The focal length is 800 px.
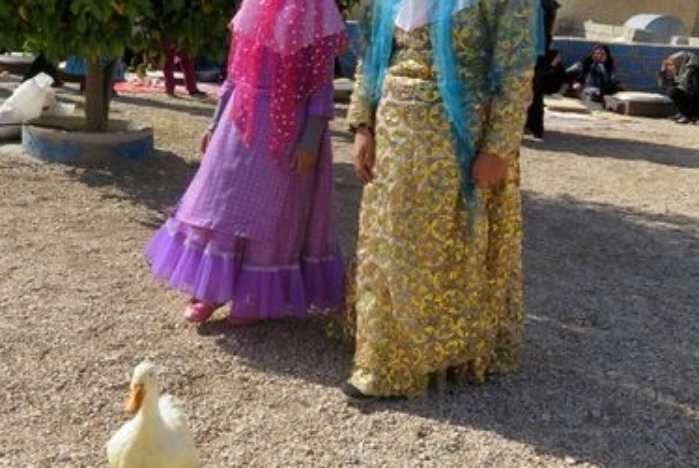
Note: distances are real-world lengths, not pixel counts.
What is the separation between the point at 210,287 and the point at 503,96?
1.27 metres

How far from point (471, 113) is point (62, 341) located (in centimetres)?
168

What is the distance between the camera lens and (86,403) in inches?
99.1

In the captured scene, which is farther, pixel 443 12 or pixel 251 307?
pixel 251 307

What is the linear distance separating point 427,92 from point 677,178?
5.19 metres

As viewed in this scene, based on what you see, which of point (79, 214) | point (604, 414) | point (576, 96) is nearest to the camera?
point (604, 414)

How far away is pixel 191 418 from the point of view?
2.52 metres

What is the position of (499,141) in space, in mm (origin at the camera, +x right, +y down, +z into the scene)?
(444, -275, 2419)

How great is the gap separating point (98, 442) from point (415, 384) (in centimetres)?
104

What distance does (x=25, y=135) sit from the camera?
545 centimetres

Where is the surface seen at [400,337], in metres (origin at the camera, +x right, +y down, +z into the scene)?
(0.16, 0.33, 2.63)

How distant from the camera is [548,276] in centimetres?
420

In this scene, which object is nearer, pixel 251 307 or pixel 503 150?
pixel 503 150

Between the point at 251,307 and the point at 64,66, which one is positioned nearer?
the point at 251,307

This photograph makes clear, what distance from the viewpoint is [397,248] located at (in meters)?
2.54

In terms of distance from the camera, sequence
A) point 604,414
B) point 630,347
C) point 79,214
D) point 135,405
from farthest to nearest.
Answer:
1. point 79,214
2. point 630,347
3. point 604,414
4. point 135,405

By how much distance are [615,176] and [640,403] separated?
4.21 m

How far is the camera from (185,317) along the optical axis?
3.16 metres

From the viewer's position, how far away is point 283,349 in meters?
3.04

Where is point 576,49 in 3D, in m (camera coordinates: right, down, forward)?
(3.32, -2.71, 12.03)

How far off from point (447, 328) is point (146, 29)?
113 inches

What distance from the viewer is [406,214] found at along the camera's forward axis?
8.23 ft

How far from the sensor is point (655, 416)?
2826mm
